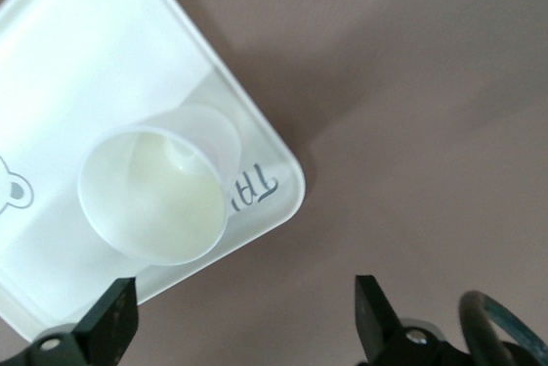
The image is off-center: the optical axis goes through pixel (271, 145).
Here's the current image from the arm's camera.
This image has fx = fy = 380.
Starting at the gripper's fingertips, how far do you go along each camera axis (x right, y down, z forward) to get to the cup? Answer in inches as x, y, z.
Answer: (-2.3, -2.1, 3.9)
